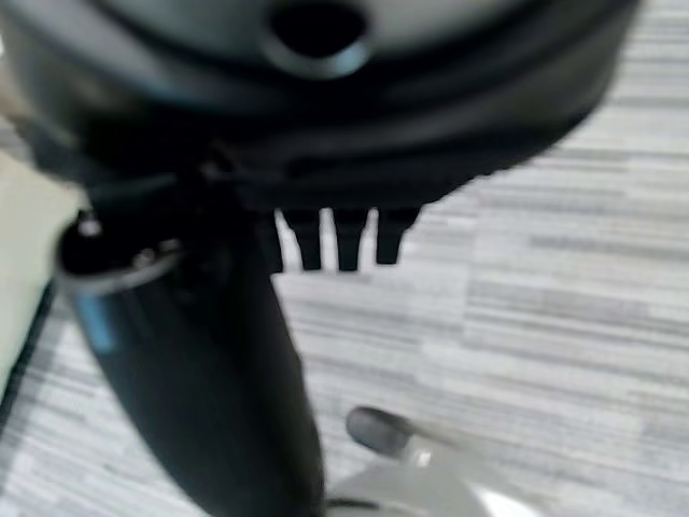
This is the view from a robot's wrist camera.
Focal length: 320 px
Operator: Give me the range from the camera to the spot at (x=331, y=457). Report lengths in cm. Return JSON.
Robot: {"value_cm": 58.7}
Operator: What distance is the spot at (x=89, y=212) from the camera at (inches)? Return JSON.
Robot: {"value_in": 2.6}
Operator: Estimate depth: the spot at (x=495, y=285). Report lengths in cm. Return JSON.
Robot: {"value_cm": 58.6}
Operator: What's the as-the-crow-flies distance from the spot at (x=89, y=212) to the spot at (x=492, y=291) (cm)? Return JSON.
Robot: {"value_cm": 61.2}
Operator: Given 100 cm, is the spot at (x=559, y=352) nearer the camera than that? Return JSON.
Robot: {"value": true}
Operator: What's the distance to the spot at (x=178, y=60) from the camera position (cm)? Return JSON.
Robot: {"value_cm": 4.1}
